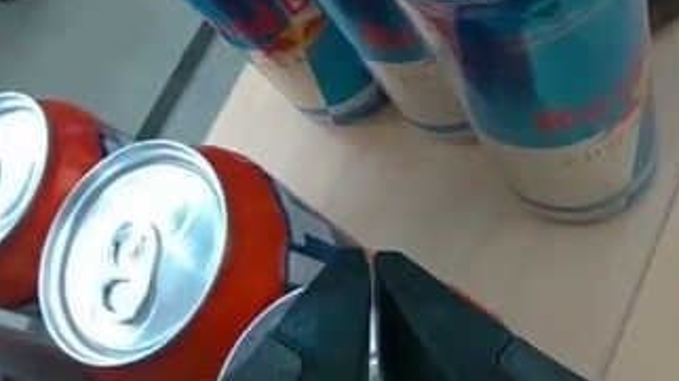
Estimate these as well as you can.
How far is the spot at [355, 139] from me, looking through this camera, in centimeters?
28.8 centimeters
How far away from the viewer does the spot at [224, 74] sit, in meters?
1.714 meters
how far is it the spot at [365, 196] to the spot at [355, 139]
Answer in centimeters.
2.7 centimeters
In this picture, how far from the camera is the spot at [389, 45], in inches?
8.1 inches
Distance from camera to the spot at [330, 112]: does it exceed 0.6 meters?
no
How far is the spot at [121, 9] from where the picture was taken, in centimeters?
199.4 centimeters
